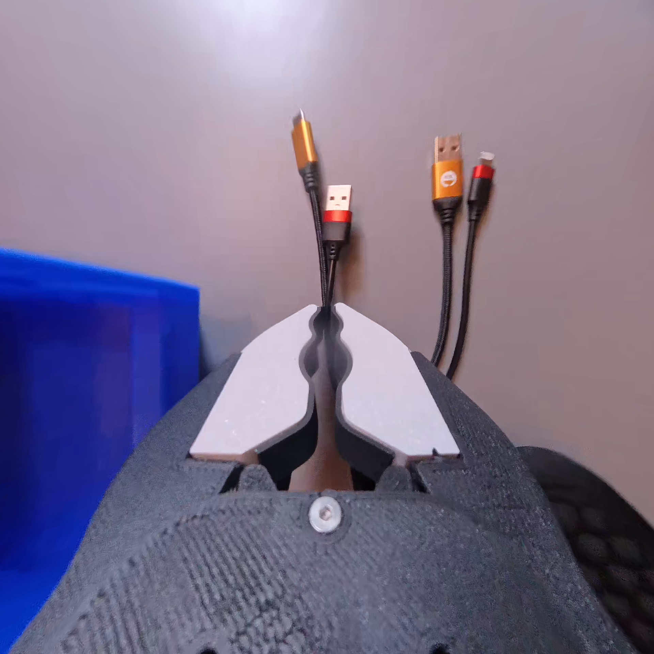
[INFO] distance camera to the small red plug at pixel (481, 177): 13.5 centimeters
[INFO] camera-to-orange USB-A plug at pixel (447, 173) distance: 13.6 centimeters
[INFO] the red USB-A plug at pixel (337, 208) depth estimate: 13.5 centimeters
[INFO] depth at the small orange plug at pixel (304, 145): 13.5 centimeters
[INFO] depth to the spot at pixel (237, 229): 15.5 centimeters
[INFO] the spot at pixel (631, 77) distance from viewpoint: 13.2 centimeters
